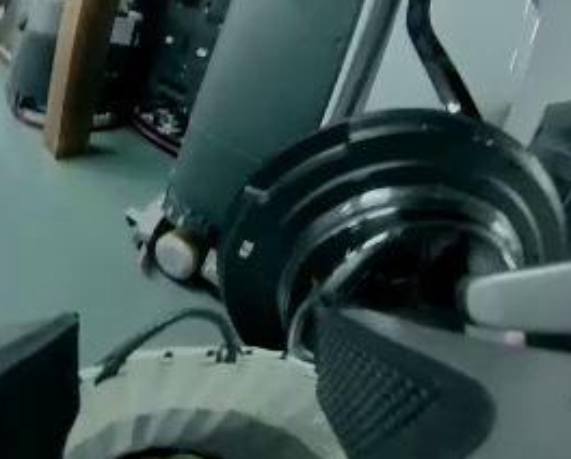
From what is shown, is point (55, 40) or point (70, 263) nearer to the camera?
point (70, 263)

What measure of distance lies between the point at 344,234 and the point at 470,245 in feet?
0.443

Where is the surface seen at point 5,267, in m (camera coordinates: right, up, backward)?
(-0.721, -0.139, -0.675)

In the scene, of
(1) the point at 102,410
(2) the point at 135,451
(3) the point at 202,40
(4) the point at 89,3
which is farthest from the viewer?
(3) the point at 202,40

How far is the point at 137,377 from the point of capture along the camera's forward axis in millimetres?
292

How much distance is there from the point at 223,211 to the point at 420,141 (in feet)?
1.728

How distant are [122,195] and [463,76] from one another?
3.629ft

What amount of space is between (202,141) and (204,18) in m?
0.907

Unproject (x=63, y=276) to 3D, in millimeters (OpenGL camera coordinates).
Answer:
(-578, -151, -756)

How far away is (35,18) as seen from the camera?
0.909 meters

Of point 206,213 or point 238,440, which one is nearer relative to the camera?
point 238,440

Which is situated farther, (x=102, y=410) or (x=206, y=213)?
(x=206, y=213)

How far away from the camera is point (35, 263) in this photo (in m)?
0.734

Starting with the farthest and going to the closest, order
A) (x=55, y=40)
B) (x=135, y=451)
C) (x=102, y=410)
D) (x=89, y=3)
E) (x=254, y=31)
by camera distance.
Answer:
(x=55, y=40)
(x=89, y=3)
(x=254, y=31)
(x=135, y=451)
(x=102, y=410)

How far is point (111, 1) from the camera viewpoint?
0.846 meters

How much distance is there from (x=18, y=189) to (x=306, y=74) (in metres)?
1.019

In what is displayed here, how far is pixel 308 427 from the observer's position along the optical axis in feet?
1.389

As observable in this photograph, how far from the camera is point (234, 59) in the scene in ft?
2.130

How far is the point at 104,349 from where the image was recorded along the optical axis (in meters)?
0.681

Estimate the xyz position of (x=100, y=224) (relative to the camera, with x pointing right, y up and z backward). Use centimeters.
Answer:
(-59.5, -0.2, -95.9)

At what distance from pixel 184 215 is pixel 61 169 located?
0.669 m

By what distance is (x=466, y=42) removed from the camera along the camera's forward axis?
0.530m

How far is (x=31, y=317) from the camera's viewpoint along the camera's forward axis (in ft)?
2.077
